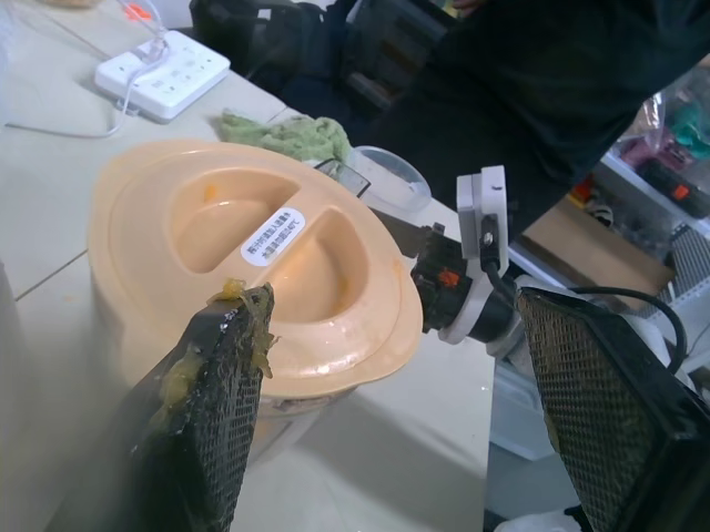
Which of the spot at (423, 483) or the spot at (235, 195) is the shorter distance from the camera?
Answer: the spot at (235, 195)
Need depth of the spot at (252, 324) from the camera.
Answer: 3.5 in
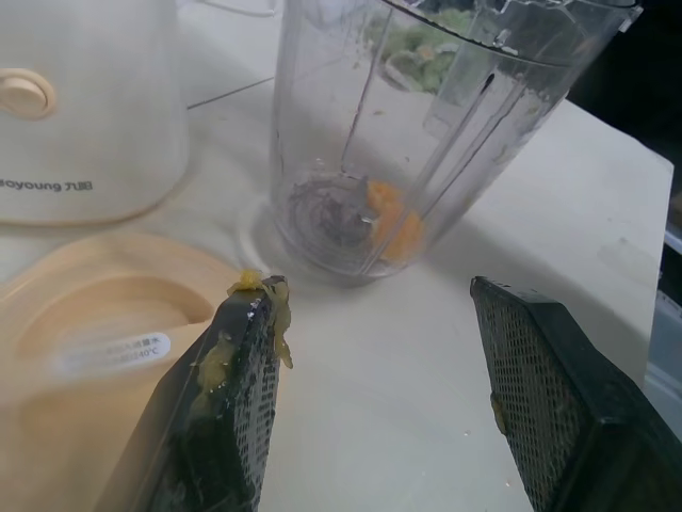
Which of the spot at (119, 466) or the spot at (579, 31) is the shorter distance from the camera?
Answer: the spot at (119, 466)
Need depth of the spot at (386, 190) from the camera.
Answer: 7.2 in
